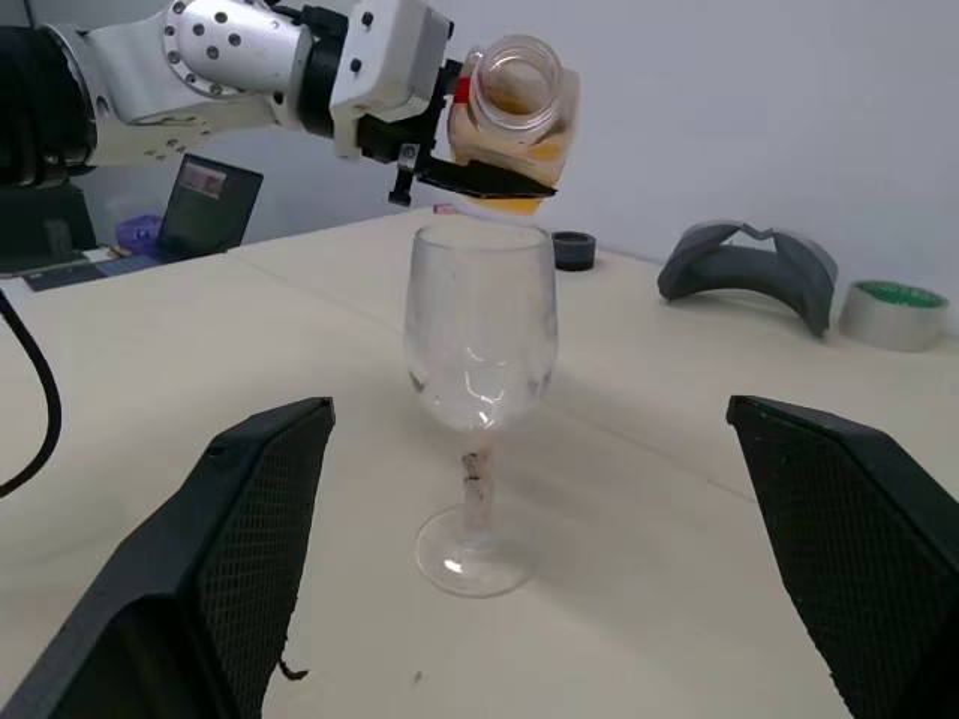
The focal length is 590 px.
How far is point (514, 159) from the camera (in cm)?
29.7
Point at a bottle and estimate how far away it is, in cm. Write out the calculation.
Pixel: (514, 108)
Opposite edges: (501, 167), (533, 38)
Apparent size = √((533 - 501)² + (167 - 38)²) = 133 px
Real size ≈ 6.3 cm
Depth = focal length · real size / apparent size = 590 · 6.3 / 133 = 27.9 cm
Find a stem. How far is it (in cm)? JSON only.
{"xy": [477, 460], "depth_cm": 27.8}
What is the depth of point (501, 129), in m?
0.27
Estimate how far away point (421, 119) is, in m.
0.29
